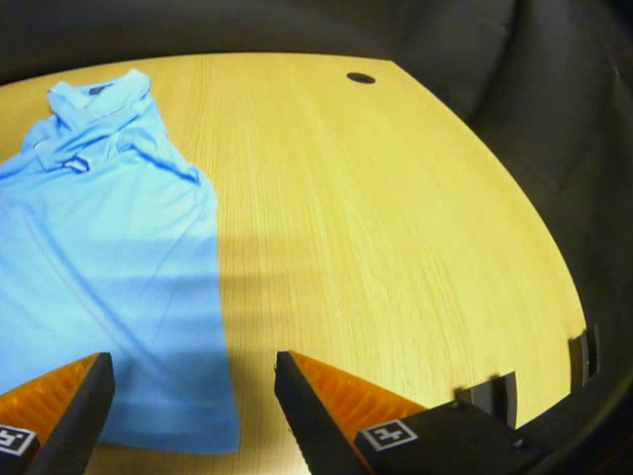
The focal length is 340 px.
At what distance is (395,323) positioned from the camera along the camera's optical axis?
0.234m

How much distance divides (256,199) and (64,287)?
0.189m

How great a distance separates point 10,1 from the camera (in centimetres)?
25.3

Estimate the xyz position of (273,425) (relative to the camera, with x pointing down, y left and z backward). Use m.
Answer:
(0.131, 0.014, -0.174)

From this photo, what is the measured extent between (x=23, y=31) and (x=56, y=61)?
4.65 inches

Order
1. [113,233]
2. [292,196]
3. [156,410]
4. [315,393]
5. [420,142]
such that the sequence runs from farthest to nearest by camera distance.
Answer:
1. [420,142]
2. [292,196]
3. [113,233]
4. [156,410]
5. [315,393]

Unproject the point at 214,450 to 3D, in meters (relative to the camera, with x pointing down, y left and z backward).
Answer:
(0.148, 0.044, -0.155)

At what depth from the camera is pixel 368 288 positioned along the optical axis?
0.823ft

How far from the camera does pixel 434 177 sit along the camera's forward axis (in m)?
0.359

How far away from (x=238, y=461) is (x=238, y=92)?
504 millimetres

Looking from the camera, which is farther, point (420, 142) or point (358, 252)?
point (420, 142)

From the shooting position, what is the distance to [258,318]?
219 millimetres

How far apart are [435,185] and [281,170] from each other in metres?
0.173

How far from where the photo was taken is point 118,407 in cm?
15.4

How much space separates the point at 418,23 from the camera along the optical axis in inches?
22.62

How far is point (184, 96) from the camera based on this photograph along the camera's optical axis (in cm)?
42.0

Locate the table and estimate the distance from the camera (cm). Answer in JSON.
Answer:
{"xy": [403, 248], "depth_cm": 28.3}

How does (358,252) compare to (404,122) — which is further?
(404,122)
